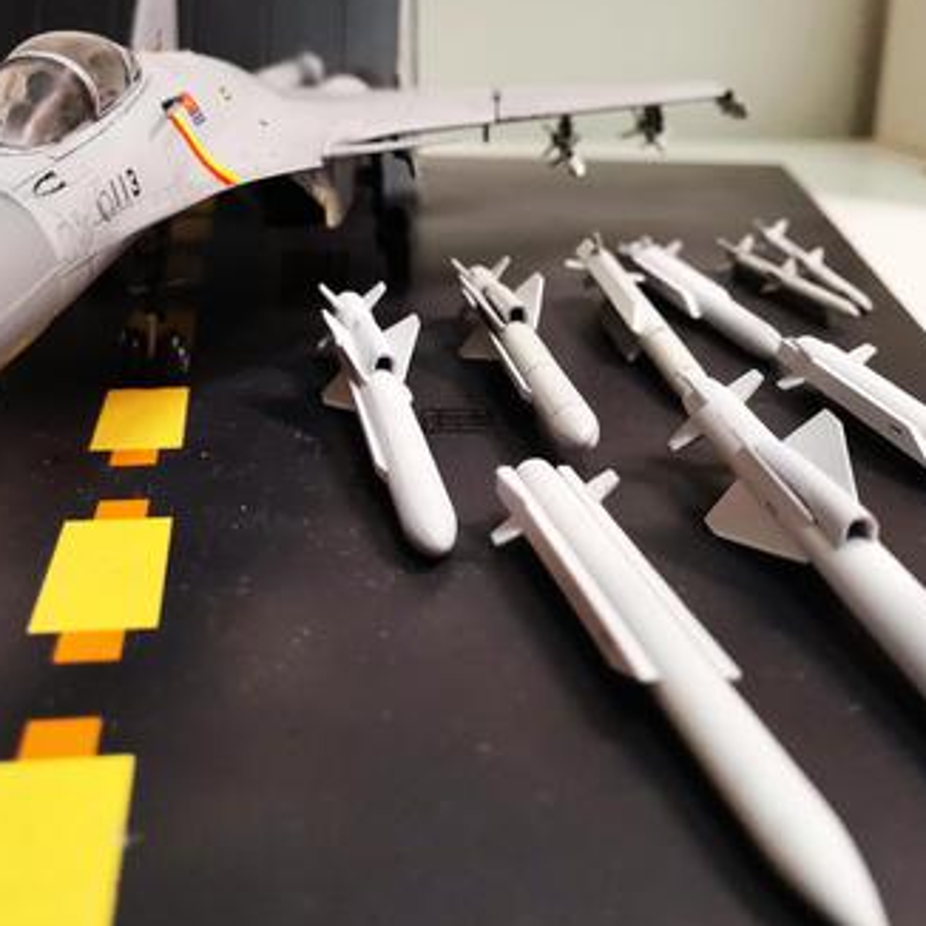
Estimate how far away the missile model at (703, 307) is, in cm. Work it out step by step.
Opposite edges: (627, 242), (776, 361)
Actual size ≈ 3.6 cm
Apparent size = √((776 - 627)² + (361 - 242)²) = 191 px
Focal length ≈ 1220 px
Depth = focal length · actual size / apparent size = 1220 · 3.6 / 191 = 23.0 cm
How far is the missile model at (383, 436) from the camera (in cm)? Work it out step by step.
Opposite edges: (378, 283), (431, 558)
Actual size ≈ 3.9 cm
Apparent size = √((431 - 378)² + (558 - 283)²) = 280 px
Depth = focal length · actual size / apparent size = 1220 · 3.9 / 280 = 17.0 cm
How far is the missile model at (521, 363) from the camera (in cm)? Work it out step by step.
Opposite edges: (503, 257), (578, 452)
Actual size ≈ 3.4 cm
Apparent size = √((578 - 503)² + (452 - 257)²) = 209 px
Depth = focal length · actual size / apparent size = 1220 · 3.4 / 209 = 19.8 cm
